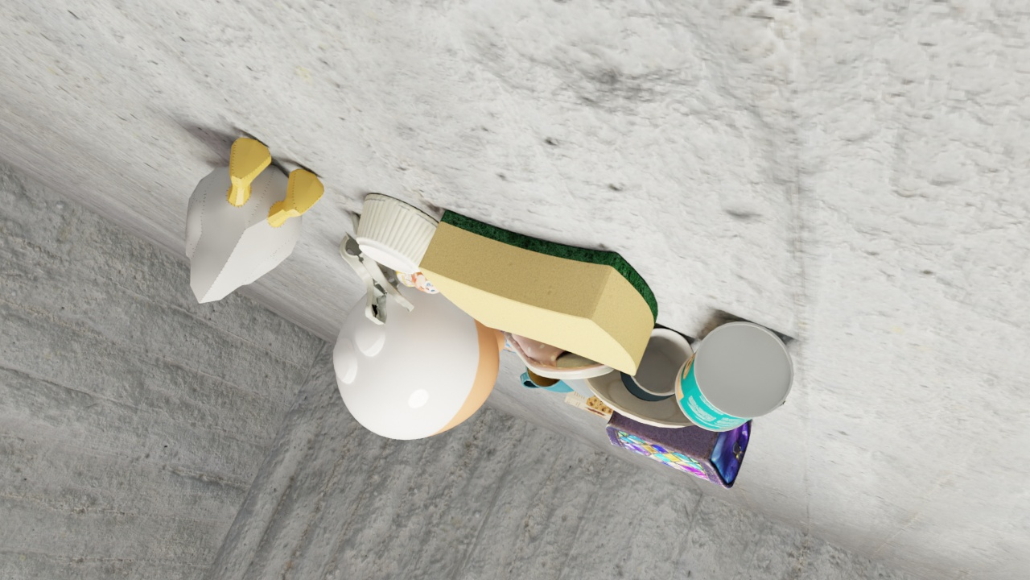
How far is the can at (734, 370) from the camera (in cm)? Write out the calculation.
Opposite edges: (677, 376), (793, 375)
True size ≈ 13.0 cm
Size in the image = √((793 - 677)² + (376 - 375)²) = 116 px
Focal length ≈ 740 px
Distance = focal length · true size / size in the image = 740 · 13.0 / 116 = 82.9 cm
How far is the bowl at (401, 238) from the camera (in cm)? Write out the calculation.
Opposite edges: (359, 219), (428, 248)
True size ≈ 9.4 cm
Size in the image = √((428 - 359)² + (248 - 219)²) = 75 px
Distance = focal length · true size / size in the image = 740 · 9.4 / 75 = 92.7 cm
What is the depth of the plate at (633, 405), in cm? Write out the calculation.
Opposite edges: (588, 379), (693, 425)
True size ≈ 16.0 cm
Size in the image = √((693 - 588)² + (425 - 379)²) = 115 px
Distance = focal length · true size / size in the image = 740 · 16.0 / 115 = 103.0 cm
